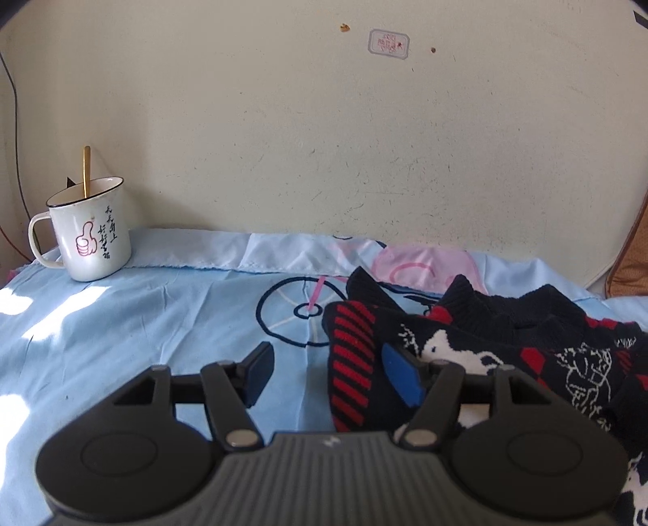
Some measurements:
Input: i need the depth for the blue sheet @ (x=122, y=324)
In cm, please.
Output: Relative to the camera, the blue sheet @ (x=122, y=324) sits at a depth of 19.5 cm.
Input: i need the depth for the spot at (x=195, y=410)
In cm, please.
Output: Relative to the camera, the spot at (x=195, y=410) sits at a depth of 14.1 cm.
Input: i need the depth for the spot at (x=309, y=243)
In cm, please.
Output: Relative to the camera, the spot at (x=309, y=243) sits at a depth of 29.9 cm.
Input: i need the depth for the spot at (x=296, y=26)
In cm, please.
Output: Relative to the camera, the spot at (x=296, y=26) sits at a depth of 19.7 cm.
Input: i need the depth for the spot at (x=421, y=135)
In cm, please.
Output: Relative to the camera, the spot at (x=421, y=135) sits at a depth of 24.8 cm.
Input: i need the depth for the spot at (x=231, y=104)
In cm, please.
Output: Relative to the camera, the spot at (x=231, y=104) sits at a depth of 24.3 cm.
